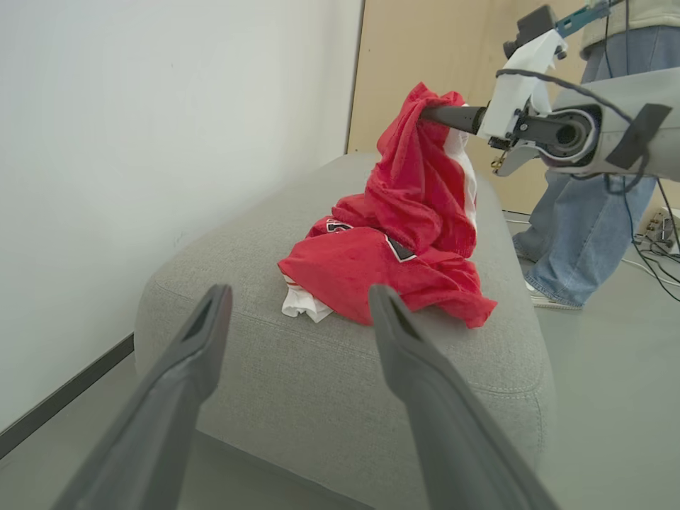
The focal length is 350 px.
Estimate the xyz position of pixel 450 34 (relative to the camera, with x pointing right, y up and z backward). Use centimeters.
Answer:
(50.1, 99.5, -155.9)

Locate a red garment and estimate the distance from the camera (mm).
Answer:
(421,185), 414 mm

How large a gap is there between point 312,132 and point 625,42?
104.5 cm

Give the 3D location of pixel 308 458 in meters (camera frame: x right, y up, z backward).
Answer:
(-0.041, -0.267, -0.453)

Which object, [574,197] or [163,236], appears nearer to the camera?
[163,236]

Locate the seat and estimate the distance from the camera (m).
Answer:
(308,375), 0.409 m

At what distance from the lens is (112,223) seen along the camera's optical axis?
668 mm

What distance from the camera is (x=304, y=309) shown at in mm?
403

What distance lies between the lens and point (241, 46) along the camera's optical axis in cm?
89.0

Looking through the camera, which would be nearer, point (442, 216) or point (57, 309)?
point (442, 216)

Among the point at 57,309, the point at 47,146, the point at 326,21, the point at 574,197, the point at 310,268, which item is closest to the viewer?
the point at 310,268

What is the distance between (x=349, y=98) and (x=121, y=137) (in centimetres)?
143.4

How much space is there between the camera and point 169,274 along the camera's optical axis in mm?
482

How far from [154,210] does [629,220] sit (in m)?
1.230

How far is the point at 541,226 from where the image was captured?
1212 mm

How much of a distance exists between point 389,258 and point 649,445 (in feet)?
2.474

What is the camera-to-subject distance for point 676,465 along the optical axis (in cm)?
68.2

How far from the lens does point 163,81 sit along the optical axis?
2.264ft

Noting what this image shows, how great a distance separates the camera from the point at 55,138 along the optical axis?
515 millimetres
